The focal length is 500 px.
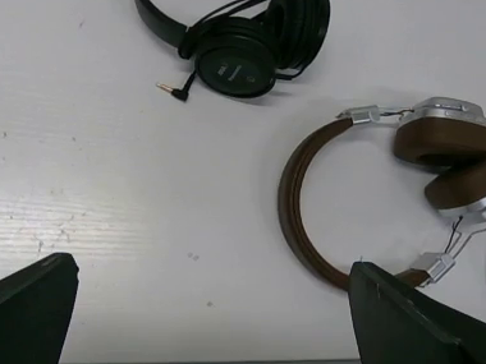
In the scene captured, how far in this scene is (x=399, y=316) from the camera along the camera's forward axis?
103 millimetres

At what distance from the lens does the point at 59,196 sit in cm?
38.4

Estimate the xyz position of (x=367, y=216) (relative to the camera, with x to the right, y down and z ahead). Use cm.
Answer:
(11.2, 3.1, 45.3)

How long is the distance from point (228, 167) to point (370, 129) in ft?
0.466

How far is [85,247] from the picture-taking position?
382mm

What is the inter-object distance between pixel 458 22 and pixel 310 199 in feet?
0.833

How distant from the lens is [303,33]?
402 mm

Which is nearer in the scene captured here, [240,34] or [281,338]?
[240,34]

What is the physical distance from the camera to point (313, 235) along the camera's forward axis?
17.11 inches

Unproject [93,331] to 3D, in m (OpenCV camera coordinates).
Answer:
(-0.113, 0.113, 0.372)

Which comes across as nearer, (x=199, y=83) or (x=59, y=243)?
(x=59, y=243)

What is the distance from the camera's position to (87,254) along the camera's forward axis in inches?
15.02

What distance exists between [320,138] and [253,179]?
0.213 feet

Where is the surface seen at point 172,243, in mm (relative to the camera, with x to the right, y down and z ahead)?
(-57, 49, 401)

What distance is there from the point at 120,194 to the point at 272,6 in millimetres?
197

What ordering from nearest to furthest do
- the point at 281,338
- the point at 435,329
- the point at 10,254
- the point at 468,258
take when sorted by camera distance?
the point at 435,329, the point at 10,254, the point at 281,338, the point at 468,258

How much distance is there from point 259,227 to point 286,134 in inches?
3.44

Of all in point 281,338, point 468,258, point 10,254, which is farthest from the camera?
point 468,258

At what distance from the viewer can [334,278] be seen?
0.411 m

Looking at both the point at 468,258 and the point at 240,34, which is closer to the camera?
the point at 240,34

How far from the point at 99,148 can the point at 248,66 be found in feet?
0.442

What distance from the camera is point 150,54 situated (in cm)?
42.7

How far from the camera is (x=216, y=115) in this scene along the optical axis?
1.418 feet
